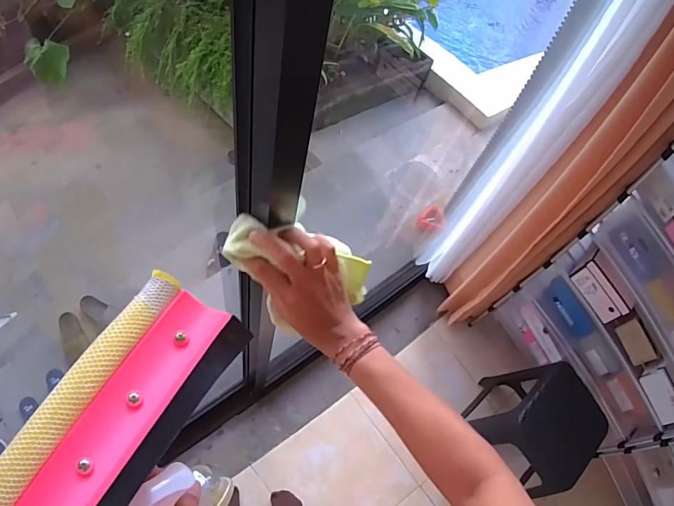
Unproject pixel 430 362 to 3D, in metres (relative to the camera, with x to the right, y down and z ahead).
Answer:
(0.325, 0.358, 1.455)

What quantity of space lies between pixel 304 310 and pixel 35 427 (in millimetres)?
285

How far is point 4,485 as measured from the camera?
179 millimetres

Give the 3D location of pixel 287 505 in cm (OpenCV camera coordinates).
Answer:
(-12.8, 74.3, 115.6)

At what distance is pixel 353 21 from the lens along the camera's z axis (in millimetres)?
2288

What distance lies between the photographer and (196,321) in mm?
315

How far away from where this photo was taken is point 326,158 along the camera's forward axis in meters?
2.393

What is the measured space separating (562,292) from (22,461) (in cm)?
132.5

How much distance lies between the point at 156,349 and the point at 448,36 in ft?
11.381

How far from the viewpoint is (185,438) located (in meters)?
1.176

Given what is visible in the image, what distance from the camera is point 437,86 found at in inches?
103.31

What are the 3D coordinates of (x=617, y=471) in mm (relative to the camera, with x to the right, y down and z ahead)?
(1117, 731, 1279)

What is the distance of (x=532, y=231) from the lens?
1.139 m

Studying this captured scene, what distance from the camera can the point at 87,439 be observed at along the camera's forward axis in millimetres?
233

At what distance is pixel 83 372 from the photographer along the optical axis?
0.247 meters

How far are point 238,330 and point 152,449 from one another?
0.367 ft
